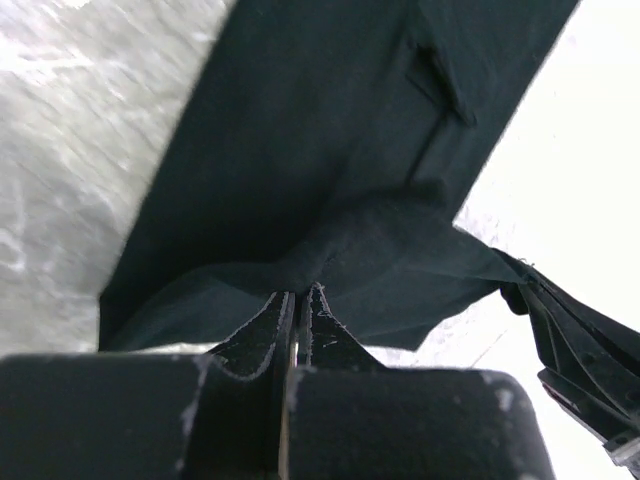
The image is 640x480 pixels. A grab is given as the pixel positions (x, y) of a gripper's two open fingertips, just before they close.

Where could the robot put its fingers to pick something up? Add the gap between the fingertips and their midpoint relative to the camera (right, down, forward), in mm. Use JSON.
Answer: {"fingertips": [[438, 106], [464, 66]], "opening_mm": 36, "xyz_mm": [105, -122, 306]}

